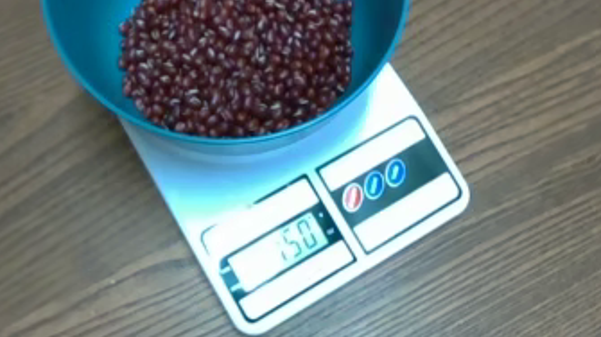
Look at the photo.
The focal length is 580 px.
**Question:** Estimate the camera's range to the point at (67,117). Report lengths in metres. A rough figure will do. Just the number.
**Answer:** 0.35

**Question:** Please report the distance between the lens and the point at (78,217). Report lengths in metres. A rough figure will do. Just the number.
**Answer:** 0.33

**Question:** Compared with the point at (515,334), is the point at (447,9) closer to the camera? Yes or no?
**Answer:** no

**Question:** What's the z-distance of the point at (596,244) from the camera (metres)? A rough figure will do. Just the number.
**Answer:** 0.34

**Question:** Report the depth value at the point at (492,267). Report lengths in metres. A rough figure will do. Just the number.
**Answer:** 0.33

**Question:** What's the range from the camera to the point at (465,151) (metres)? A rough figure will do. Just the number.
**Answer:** 0.36

